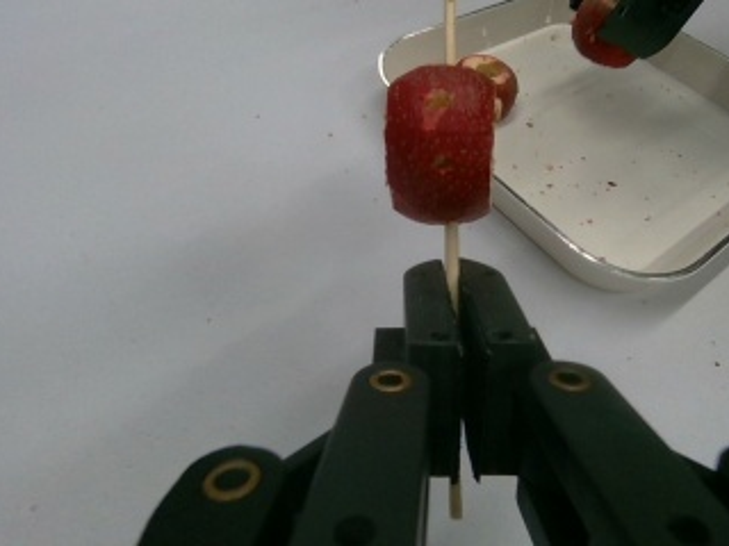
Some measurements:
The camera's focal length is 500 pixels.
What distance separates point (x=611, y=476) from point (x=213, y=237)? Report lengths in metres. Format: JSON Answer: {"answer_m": 0.149}
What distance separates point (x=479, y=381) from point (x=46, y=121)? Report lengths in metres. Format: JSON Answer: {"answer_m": 0.208}
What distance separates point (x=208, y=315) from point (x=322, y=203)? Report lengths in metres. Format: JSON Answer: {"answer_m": 0.057}
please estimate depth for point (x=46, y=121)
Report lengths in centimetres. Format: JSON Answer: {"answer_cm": 20.4}
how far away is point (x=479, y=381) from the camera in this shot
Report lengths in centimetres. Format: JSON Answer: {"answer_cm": 7.7}
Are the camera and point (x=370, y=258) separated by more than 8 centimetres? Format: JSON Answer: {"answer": true}
